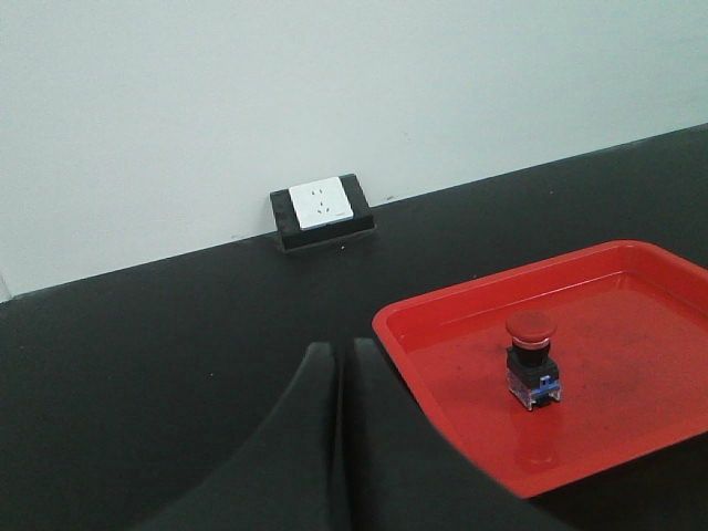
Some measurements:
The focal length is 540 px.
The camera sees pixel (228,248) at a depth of 0.88 m.
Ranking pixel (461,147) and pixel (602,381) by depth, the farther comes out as pixel (461,147).
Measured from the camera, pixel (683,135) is 1.01 m away.
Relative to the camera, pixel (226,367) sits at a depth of 0.59 m.
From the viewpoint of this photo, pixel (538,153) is 0.99 m away.
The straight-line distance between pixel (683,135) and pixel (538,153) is 0.27 m.
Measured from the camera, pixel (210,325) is 0.67 m away.
